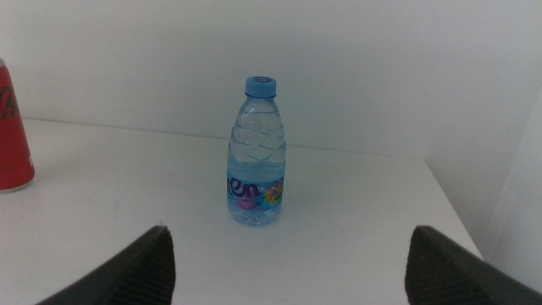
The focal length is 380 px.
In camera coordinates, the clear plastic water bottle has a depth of 40 centimeters.
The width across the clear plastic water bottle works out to 6 centimeters.
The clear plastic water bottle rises 17 centimeters from the table.
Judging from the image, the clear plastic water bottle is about 17 centimeters long.
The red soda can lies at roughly 46 centimeters from the camera.
